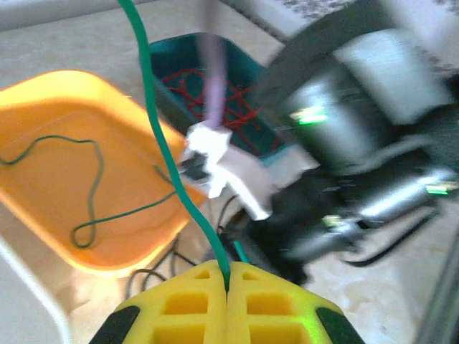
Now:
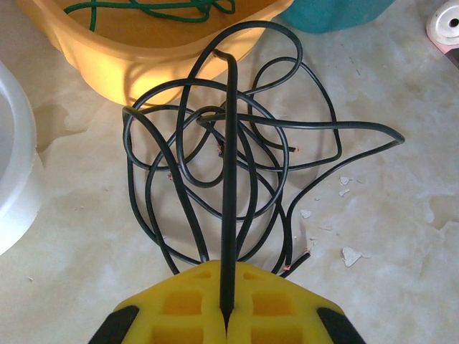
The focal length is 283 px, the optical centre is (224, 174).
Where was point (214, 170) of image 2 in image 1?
hidden
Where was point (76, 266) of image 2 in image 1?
out of view
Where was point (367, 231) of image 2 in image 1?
hidden
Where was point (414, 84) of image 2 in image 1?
hidden
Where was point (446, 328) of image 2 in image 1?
out of view
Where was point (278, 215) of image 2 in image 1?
hidden
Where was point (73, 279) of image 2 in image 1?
out of view
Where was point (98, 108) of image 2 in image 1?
[97, 281]
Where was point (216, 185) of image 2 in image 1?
hidden
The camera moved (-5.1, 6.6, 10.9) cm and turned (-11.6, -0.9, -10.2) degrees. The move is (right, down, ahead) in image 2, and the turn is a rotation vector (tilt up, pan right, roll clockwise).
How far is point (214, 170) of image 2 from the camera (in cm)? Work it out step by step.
Match in image 1: hidden, so can't triangulate
Estimated depth ≈ 18.8 cm
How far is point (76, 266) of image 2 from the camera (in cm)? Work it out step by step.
Match in image 1: out of view, so can't triangulate
Estimated depth ≈ 14.6 cm
